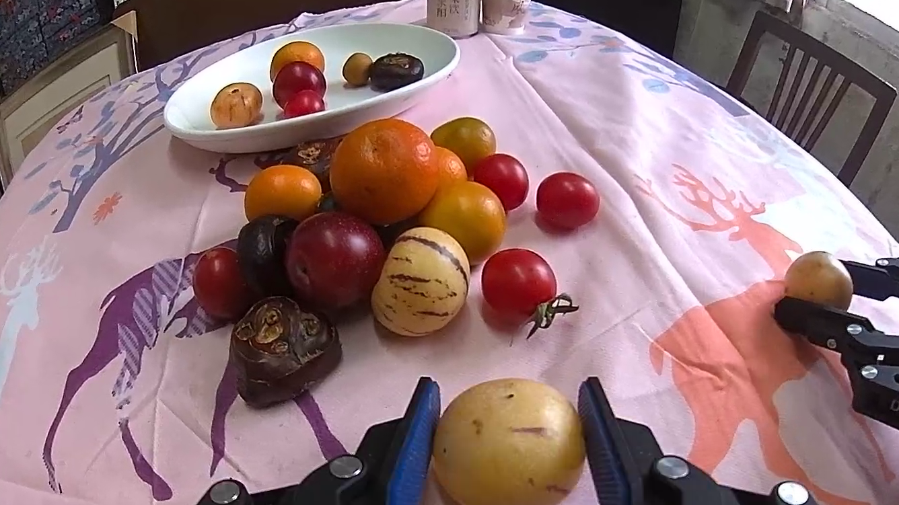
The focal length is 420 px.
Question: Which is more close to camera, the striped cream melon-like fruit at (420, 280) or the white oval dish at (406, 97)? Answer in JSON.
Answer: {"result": "striped cream melon-like fruit"}

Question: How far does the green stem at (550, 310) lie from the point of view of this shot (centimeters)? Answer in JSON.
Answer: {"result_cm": 15.5}

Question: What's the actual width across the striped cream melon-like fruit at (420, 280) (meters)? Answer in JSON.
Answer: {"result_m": 0.032}

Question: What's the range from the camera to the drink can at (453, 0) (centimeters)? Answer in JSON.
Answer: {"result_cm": 38.7}

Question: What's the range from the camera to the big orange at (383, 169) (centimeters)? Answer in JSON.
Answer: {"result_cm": 14.7}

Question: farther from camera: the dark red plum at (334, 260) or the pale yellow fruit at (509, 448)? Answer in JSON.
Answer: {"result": "dark red plum"}

